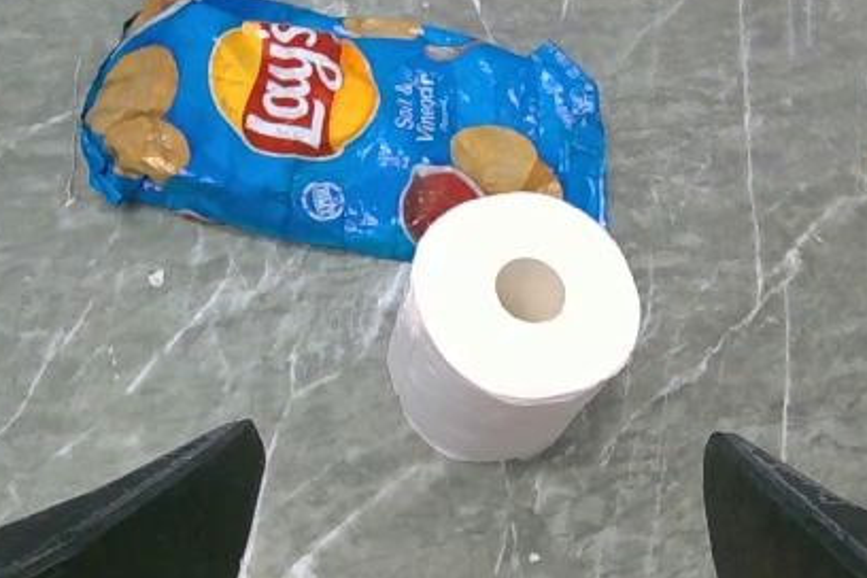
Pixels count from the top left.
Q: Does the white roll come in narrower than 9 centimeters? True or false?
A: false
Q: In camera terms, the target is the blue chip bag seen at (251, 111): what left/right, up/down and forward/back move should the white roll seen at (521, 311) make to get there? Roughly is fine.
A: left 15 centimeters; up 12 centimeters; forward 6 centimeters
